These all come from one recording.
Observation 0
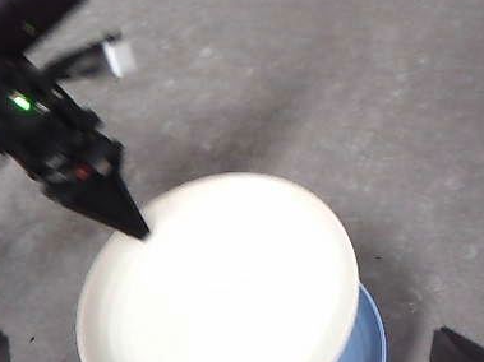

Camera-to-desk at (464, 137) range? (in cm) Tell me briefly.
Roughly 57.6 centimetres.
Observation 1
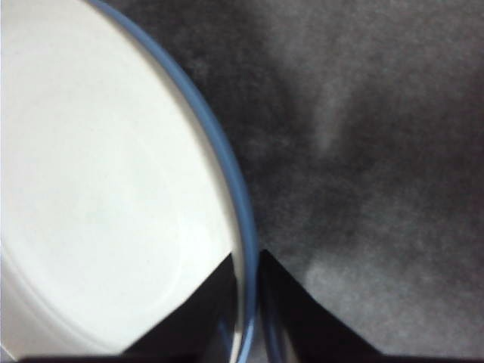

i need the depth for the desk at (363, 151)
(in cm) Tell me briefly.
It's 10.8 centimetres away.
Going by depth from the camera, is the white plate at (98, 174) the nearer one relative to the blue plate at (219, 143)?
No
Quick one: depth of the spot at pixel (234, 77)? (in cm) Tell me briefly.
The camera is 12.2 centimetres from the spot at pixel (234, 77).
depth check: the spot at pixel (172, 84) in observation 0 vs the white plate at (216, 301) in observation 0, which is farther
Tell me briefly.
That would be the spot at pixel (172, 84) in observation 0.
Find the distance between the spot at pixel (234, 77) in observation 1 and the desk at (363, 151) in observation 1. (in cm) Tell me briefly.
Estimated: 5.2 centimetres.
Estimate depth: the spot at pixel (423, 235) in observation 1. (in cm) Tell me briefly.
The depth is 10.6 centimetres.
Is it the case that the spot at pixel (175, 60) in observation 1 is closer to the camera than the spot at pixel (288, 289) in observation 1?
No
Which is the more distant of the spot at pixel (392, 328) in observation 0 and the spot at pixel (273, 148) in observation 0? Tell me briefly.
It would be the spot at pixel (273, 148) in observation 0.
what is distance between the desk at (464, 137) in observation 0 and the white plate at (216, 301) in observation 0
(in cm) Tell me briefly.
Estimated: 32.2 centimetres.
